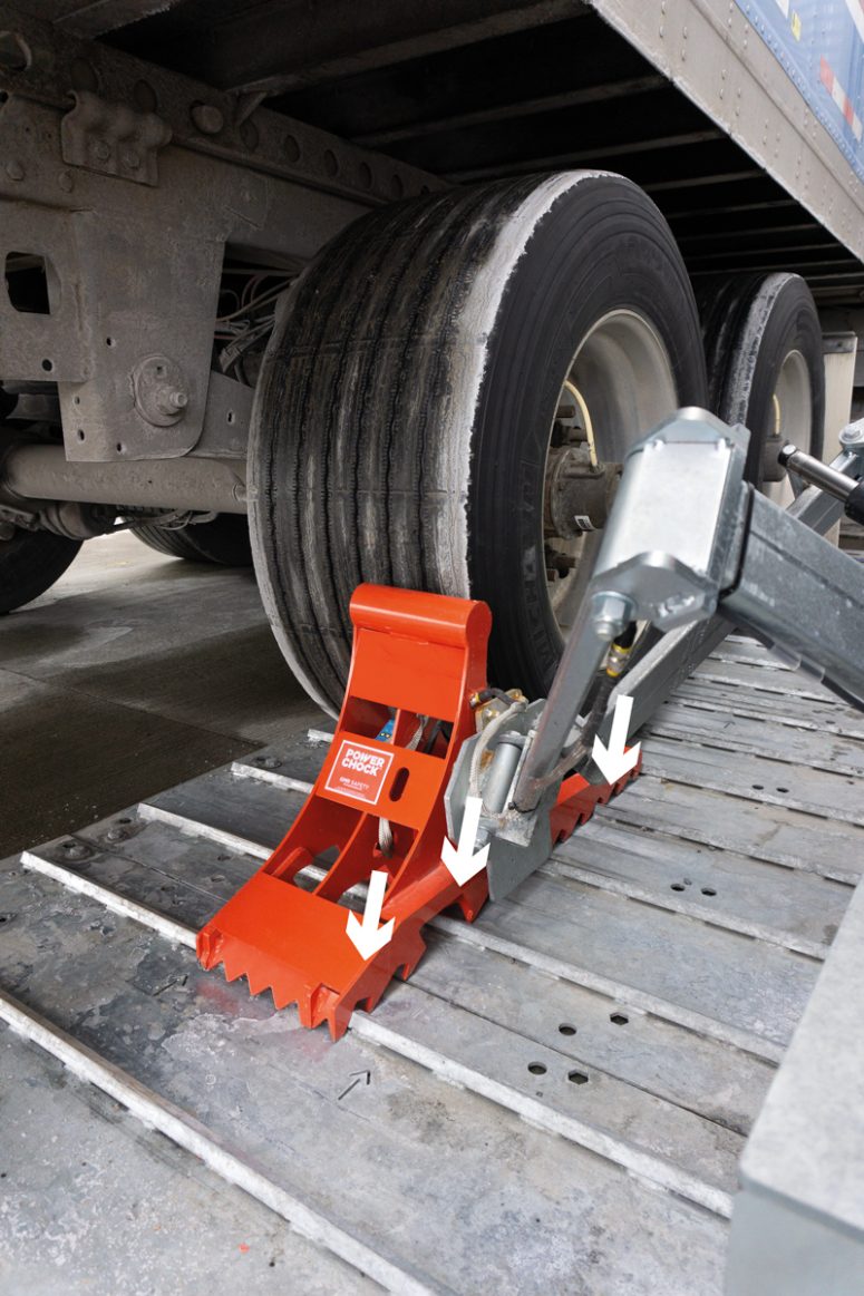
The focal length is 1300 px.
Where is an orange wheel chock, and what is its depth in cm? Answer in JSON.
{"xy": [353, 806], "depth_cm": 171.6}
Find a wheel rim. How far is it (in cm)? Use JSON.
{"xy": [599, 445], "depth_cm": 241.7}
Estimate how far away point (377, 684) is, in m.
1.804
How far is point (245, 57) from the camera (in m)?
1.780
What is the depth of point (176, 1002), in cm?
157.9
